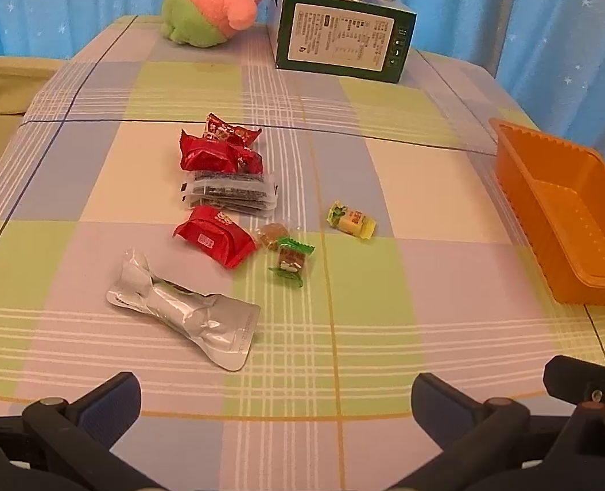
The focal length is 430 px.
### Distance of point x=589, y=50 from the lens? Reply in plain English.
From the lens, point x=589, y=50 is about 0.777 m away.

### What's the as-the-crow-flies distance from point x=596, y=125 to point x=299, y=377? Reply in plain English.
distance from point x=596, y=125 to point x=299, y=377 is roughly 1.122 m

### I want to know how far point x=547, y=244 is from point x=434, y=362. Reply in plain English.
Taking depth into account, point x=547, y=244 and point x=434, y=362 are 0.195 m apart.

